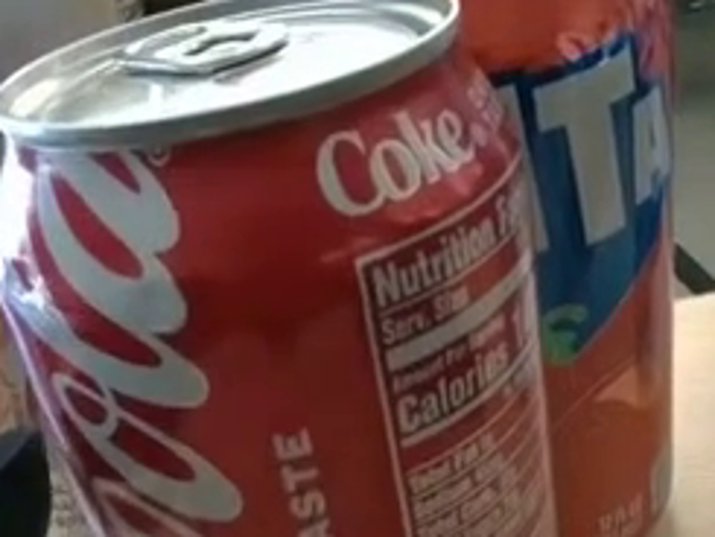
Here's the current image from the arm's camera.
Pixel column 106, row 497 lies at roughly 10.3 centimetres from the camera.
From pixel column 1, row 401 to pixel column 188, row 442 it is 8.4 centimetres.
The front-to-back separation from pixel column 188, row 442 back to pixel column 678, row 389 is 14.6 centimetres.
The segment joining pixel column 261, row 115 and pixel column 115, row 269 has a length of 2.0 centimetres.
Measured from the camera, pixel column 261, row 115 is 8.8 centimetres away.
